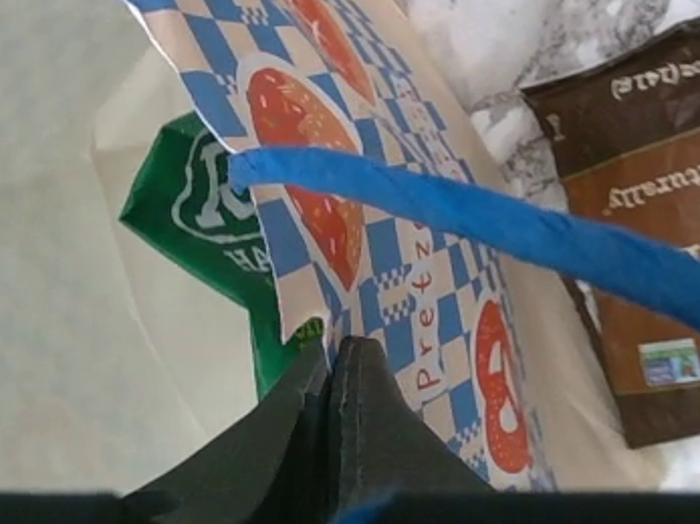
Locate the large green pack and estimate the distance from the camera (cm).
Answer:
[202, 196], 23.0 cm

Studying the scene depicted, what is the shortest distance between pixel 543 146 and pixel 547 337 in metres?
0.089

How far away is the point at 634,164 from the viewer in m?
0.316

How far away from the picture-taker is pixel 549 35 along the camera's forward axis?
0.356m

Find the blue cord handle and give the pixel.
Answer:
(674,299)

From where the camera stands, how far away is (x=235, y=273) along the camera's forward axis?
0.224m

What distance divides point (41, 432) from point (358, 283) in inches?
9.63

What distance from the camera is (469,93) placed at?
0.381 meters

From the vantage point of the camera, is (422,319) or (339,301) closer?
(339,301)

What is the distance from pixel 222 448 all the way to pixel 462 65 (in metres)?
0.317

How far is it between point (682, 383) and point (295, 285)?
24.1 cm

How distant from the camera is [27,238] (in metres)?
0.358

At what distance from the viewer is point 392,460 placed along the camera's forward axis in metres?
0.087

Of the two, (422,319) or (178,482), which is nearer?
(178,482)

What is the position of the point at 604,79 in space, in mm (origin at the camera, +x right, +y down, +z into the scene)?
(107, -77, 328)

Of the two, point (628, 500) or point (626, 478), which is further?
point (626, 478)

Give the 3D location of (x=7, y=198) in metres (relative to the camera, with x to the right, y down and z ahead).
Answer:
(-0.149, -0.028, 0.348)

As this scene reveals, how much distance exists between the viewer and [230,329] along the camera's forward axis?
405 mm

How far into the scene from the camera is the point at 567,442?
344 mm
